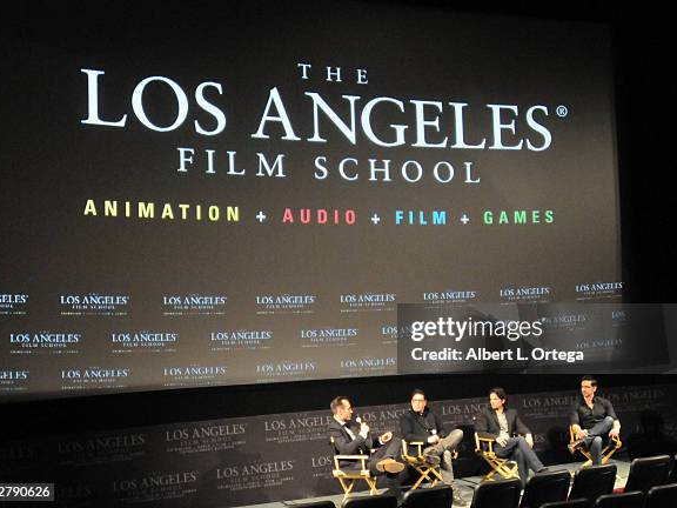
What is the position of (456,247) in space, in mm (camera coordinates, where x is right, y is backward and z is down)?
(1059, -7668, -58)

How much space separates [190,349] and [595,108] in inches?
177

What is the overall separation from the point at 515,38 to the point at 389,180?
1.89 metres

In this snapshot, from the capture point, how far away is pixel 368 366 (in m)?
7.35

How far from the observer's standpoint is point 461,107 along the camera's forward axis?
777 centimetres

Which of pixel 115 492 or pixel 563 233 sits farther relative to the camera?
pixel 563 233

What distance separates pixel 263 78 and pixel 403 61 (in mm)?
1325

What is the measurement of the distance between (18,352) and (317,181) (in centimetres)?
275

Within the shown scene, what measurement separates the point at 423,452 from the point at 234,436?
1.55 metres

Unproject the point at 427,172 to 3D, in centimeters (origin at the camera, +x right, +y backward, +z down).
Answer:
(79, -762, -73)

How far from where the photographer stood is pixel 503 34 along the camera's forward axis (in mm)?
7956

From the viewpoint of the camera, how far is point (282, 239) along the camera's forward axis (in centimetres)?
712

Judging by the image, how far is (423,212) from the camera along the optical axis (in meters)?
7.59

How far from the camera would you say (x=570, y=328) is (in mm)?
8046

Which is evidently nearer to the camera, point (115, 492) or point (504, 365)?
point (115, 492)

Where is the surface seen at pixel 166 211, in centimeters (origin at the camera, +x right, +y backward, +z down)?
(-136, -673, -34)

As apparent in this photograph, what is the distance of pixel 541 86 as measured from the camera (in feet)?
26.5

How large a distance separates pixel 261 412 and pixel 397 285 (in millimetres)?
1599

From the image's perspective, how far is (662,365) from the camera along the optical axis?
8413 millimetres

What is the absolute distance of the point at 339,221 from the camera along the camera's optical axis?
7321mm
